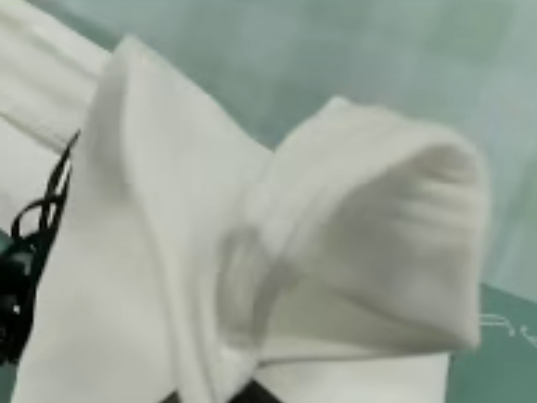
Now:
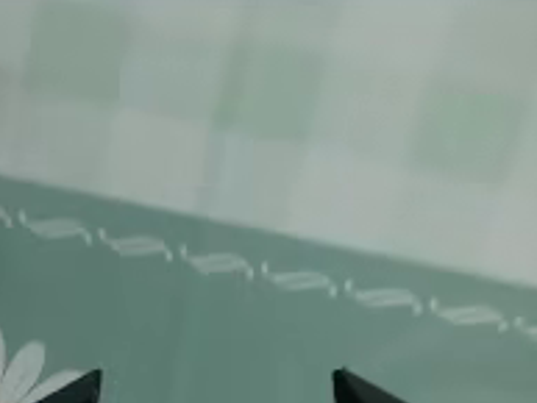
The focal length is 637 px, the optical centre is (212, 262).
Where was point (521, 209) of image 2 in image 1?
out of view
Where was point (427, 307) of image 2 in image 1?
out of view
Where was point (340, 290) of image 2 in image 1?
out of view
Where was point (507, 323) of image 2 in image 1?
out of view
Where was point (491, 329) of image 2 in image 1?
out of view
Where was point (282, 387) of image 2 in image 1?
out of view
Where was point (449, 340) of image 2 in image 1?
out of view
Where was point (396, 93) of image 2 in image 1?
out of view
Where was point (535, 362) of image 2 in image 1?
out of view
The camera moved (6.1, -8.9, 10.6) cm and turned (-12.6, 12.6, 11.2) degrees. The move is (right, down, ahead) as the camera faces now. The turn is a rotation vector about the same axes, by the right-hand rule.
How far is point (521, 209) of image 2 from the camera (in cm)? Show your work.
Match in image 1: out of view, so can't triangulate
Depth by eye ≈ 26.5 cm
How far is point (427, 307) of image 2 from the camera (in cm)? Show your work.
Match in image 1: out of view, so can't triangulate
Depth by eye ≈ 27.8 cm
